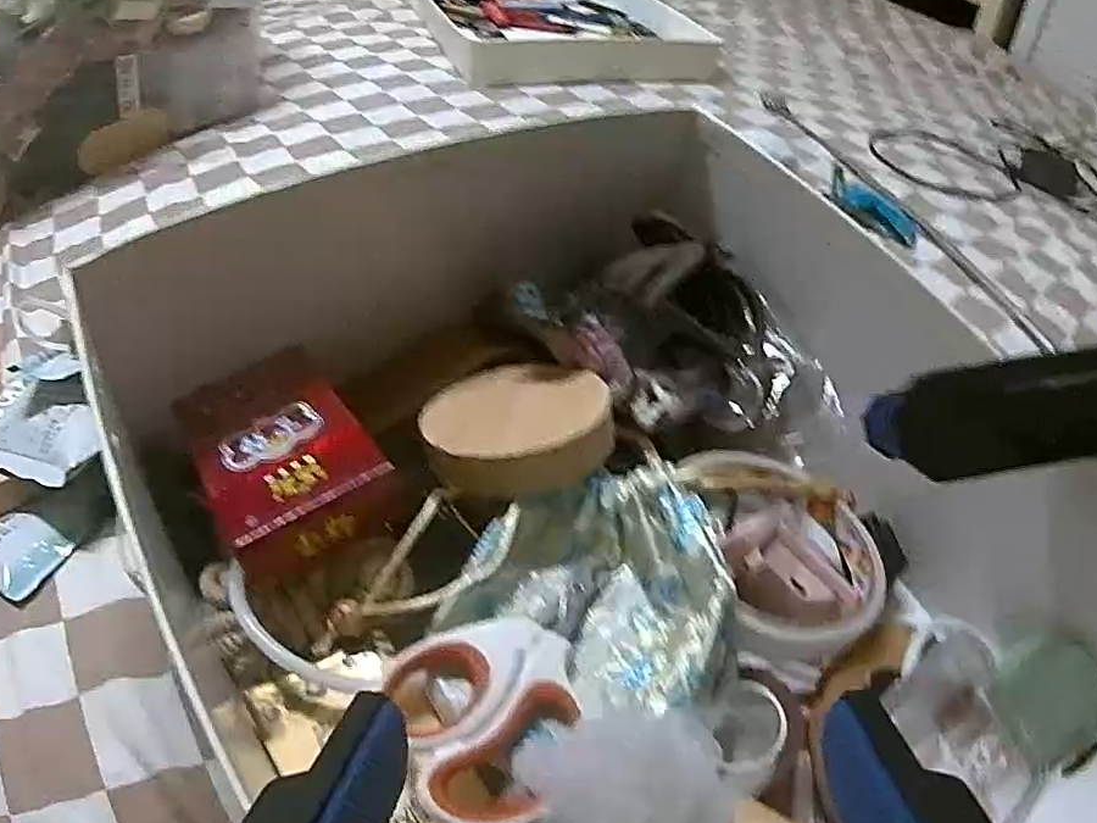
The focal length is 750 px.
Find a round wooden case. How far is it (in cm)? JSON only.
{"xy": [513, 427], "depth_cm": 24.7}
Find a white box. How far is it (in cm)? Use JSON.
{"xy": [397, 213], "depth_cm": 25.0}
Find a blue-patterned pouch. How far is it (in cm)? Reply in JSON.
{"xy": [629, 579], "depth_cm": 24.6}
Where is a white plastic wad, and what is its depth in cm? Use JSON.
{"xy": [641, 811], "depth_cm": 16.7}
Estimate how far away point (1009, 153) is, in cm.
71.7
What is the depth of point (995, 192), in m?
0.622
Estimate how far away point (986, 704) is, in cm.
25.1
